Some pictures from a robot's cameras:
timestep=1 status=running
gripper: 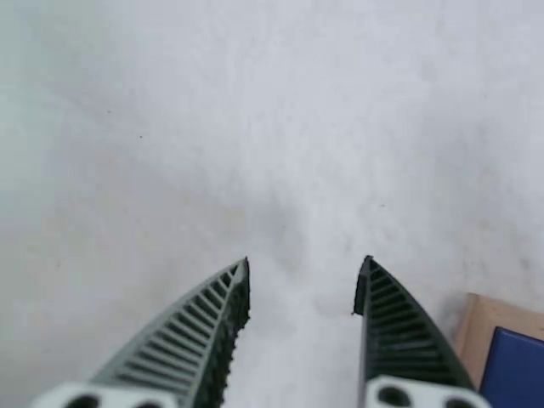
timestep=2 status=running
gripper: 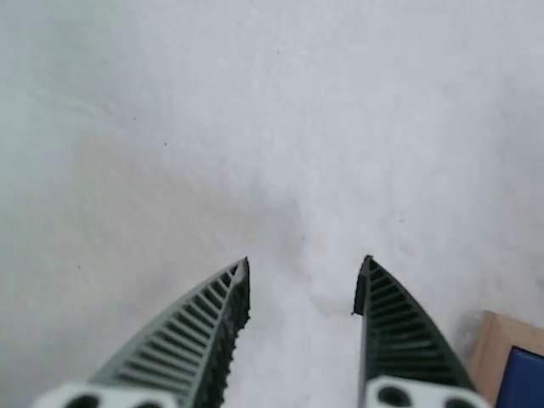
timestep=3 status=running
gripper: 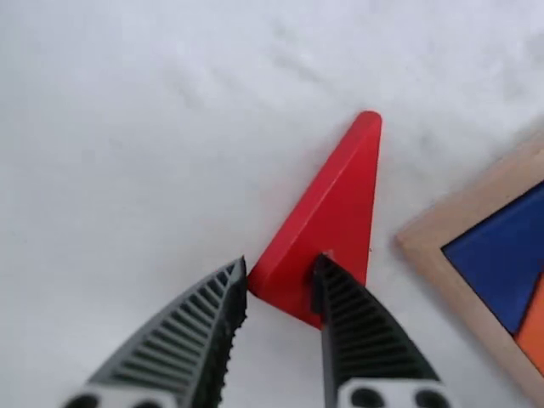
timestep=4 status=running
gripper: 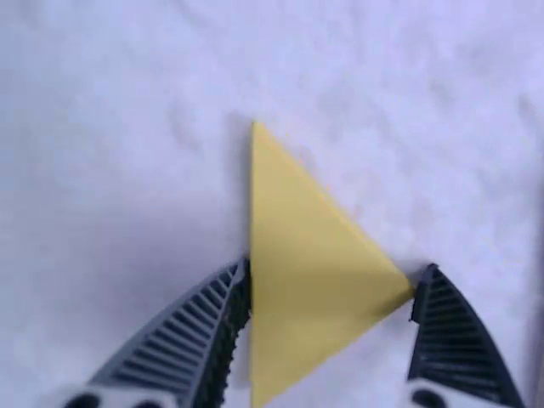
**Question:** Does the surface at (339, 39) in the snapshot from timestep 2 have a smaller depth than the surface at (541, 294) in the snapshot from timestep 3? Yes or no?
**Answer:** No

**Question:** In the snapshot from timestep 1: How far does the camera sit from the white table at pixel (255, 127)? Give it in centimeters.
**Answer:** 15.1 centimetres

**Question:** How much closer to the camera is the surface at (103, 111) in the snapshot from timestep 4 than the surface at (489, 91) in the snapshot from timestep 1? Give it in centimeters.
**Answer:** 5.1 centimetres

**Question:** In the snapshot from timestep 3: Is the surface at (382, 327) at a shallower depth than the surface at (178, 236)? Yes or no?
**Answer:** Yes

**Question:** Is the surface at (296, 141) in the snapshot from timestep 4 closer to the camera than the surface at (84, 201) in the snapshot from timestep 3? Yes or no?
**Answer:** Yes

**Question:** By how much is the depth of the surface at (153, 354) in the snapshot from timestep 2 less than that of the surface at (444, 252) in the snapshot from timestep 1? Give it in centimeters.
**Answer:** 5.8 centimetres

